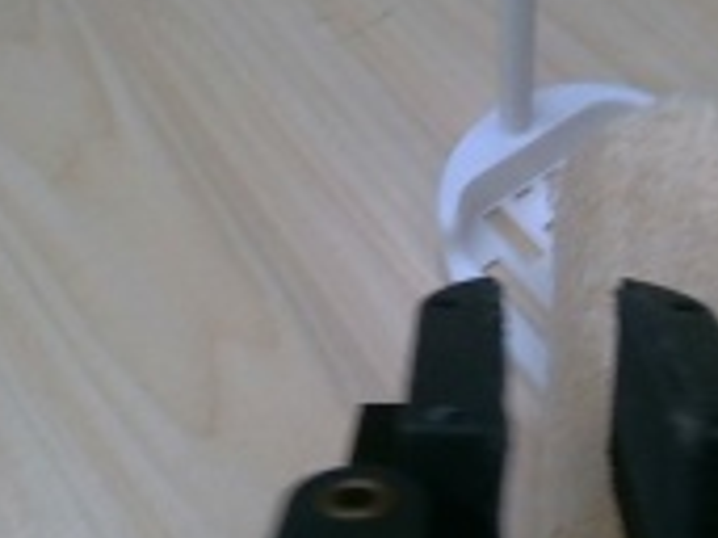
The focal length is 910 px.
how far is the point at (115, 443) from the point at (270, 27) in real life
Reply in plain English. The estimated distance from the point at (115, 443) to the point at (270, 27) is 12.1 centimeters.
The point at (144, 430) is less than 40 centimeters from camera, true? Answer yes or no. Yes.
Need depth of the point at (115, 443) from the camera. Reply in plain English. The estimated depth of the point at (115, 443) from the camera is 19.8 centimeters.
Tell me the distance between the point at (90, 233) and the point at (144, 430). Reply in plain English. Going straight from the point at (90, 233) to the point at (144, 430) covers 5.5 centimeters.
At what distance from the camera does the point at (283, 435) appear? Reply in plain English. Seen from the camera, the point at (283, 435) lies at a depth of 19.4 centimeters.
From where the camera sits, does the point at (270, 27) lie nearer than the point at (514, 132)? Answer yes or no. No.
